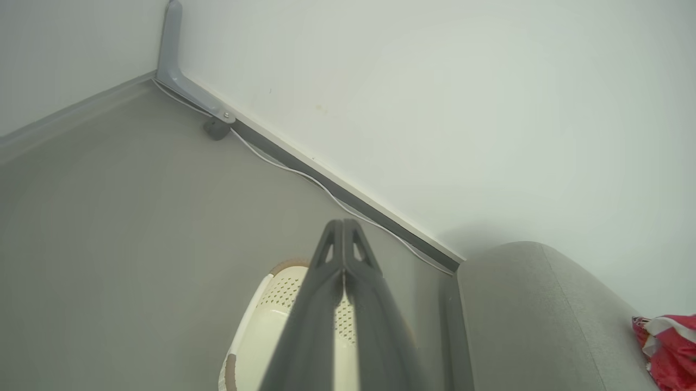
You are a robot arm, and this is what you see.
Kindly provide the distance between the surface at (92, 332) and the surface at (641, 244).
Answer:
around 1290 mm
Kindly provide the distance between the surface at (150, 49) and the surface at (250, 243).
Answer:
around 491 mm
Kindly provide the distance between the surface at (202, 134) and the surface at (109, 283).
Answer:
around 424 mm
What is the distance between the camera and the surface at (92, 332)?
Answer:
around 359 mm
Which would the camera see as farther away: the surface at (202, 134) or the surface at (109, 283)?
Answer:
the surface at (202, 134)
